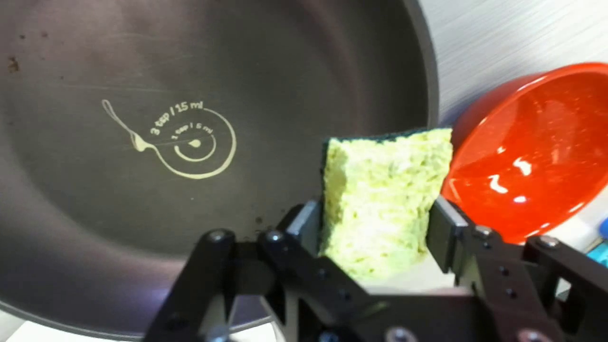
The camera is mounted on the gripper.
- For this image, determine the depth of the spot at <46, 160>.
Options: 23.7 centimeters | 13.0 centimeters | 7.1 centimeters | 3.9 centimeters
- 23.7 centimeters
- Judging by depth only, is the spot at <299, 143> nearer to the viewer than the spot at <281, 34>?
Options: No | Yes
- No
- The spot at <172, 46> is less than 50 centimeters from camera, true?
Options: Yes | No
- Yes
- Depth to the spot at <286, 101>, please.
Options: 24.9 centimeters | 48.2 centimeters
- 24.9 centimeters
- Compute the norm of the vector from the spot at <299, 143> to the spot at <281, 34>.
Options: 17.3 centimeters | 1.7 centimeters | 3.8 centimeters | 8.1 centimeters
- 8.1 centimeters
